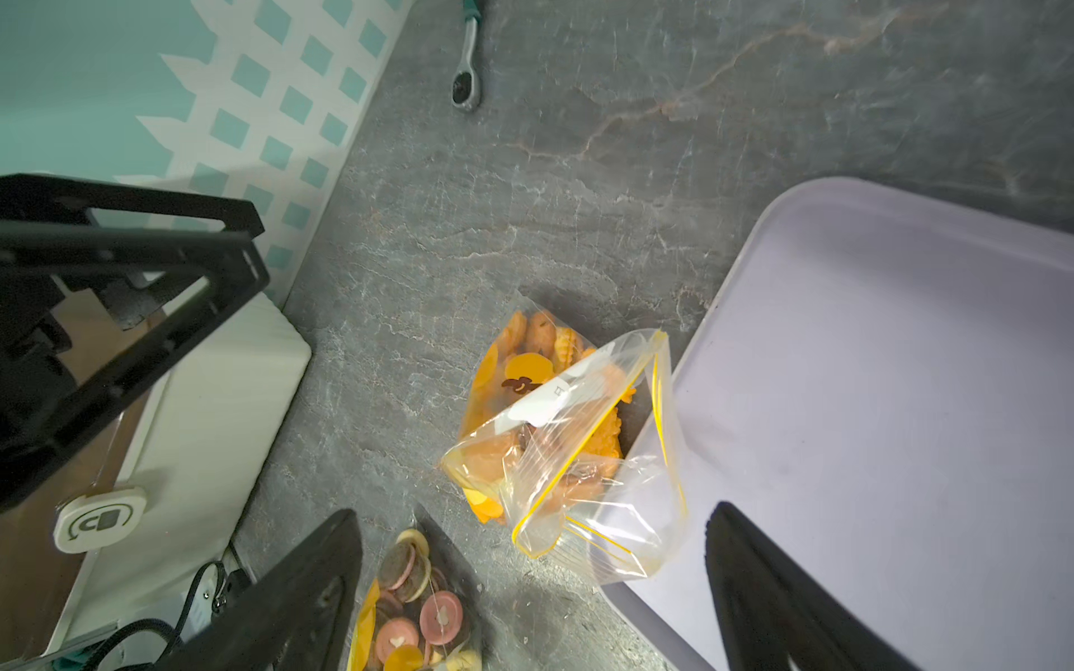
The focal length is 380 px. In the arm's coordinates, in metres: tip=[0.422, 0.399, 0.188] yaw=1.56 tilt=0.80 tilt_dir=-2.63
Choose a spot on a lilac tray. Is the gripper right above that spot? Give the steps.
Lilac tray: at (874, 376)
Where the gripper would land: (650, 461)
Error right in the picture ~ 0.118 m
Error up in the picture ~ 0.048 m
Picture right, in the arm's axes = (cos(yaw), sin(yaw)) = (cos(1.56), sin(1.56)) = (0.011, 1.000)
Picture up, in the arm's axes = (-sin(yaw), cos(yaw)) = (-1.000, 0.011)
Move = error right * picture right + error up * picture up = 0.118 * (0.011, 1.000) + 0.048 * (-1.000, 0.011) = (-0.047, 0.119) m
New position = tip + move = (0.422, 0.399) + (-0.047, 0.119) = (0.375, 0.518) m
Distance to move = sqrt((-0.047)**2 + 0.119**2) = 0.128 m
Lined up (within 0.02 m)? 0.128 >= 0.02, so no
